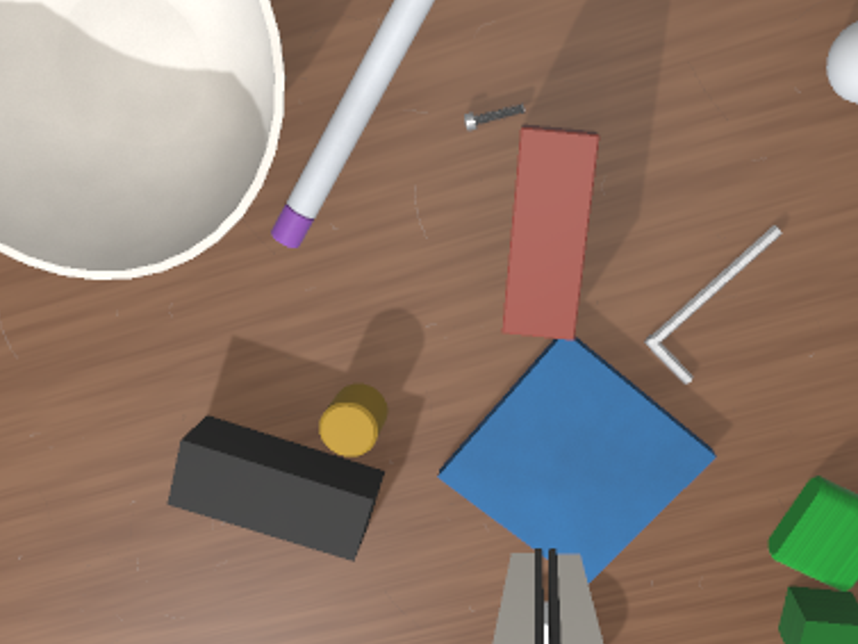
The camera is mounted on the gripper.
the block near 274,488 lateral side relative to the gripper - Left.
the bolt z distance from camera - 12 inches.
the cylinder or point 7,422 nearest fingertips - The cylinder.
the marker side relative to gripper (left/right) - Left.
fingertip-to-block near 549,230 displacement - Right 0 inches, up 1 inch, forward 8 inches.
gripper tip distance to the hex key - 9 inches.
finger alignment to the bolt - Left 1 inch, up 2 inches.
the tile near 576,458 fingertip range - 9 inches.
